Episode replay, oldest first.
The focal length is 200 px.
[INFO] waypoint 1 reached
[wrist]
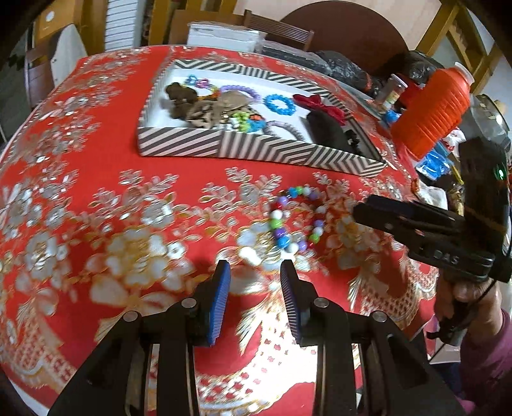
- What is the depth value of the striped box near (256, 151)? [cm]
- 19.3 centimetres
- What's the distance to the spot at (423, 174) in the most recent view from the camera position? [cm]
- 41.8 centimetres
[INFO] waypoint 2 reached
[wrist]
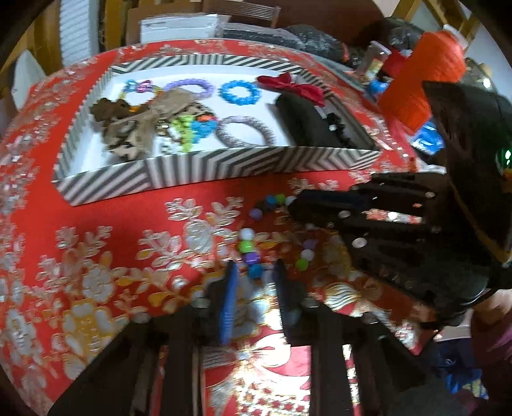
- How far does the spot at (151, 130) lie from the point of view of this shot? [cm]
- 14.1 centimetres
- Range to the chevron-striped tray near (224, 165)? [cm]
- 14.0 centimetres
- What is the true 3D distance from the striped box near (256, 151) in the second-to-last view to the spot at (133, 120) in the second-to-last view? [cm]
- 16.6 centimetres
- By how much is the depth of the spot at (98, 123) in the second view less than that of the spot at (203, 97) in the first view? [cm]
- 6.3 centimetres
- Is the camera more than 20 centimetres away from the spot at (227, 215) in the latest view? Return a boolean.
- False
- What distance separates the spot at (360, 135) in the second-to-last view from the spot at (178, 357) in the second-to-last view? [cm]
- 37.4 centimetres
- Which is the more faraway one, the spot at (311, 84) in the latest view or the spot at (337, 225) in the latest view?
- The spot at (311, 84) in the latest view
